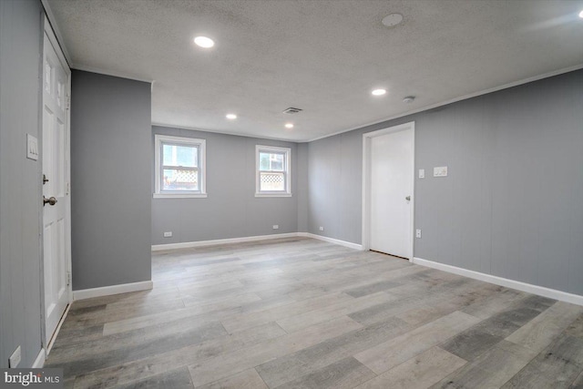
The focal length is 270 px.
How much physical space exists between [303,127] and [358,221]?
2.15m

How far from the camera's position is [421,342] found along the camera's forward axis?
2.04 metres

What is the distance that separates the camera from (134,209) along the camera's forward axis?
3.02 metres

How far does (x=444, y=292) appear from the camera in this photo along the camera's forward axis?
3037 millimetres

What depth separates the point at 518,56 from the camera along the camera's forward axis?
8.31ft

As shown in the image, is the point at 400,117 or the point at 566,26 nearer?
the point at 566,26

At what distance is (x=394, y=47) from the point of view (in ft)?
7.80

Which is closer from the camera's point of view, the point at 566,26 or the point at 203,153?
the point at 566,26

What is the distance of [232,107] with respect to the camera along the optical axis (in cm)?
411

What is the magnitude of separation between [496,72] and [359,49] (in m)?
1.62

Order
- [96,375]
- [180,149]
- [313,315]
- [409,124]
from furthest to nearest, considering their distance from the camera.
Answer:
[180,149], [409,124], [313,315], [96,375]

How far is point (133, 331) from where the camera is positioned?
220 centimetres

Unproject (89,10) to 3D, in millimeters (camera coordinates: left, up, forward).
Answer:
(1429, 1303, 1926)

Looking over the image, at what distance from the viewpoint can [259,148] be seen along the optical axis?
20.6ft

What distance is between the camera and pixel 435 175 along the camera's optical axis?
3.99 metres

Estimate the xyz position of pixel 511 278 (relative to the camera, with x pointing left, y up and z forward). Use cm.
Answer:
(-260, -99, 321)

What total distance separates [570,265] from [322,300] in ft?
8.43

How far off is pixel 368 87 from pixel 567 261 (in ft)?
9.19

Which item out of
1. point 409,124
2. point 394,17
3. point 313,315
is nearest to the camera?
point 394,17

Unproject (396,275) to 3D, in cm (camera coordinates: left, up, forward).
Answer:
(-141, -109, 364)

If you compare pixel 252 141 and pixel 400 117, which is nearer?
pixel 400 117

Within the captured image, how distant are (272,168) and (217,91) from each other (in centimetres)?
327

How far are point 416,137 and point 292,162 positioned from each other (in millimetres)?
3188
